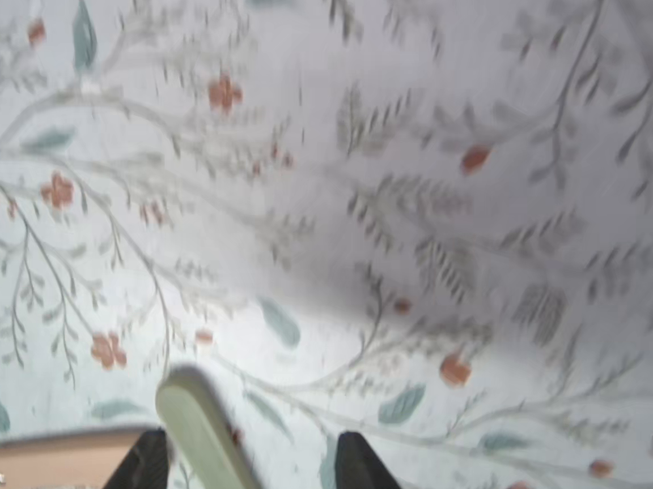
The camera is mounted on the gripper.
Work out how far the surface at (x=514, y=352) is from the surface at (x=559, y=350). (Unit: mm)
17 mm
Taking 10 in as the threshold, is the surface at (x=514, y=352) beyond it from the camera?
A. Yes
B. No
B
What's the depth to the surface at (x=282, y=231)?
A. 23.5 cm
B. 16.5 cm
B
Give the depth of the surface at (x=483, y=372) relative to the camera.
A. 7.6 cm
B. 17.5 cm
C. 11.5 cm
B
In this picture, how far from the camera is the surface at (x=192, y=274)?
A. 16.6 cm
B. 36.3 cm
A
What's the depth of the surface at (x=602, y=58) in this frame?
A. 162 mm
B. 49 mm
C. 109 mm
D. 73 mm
A
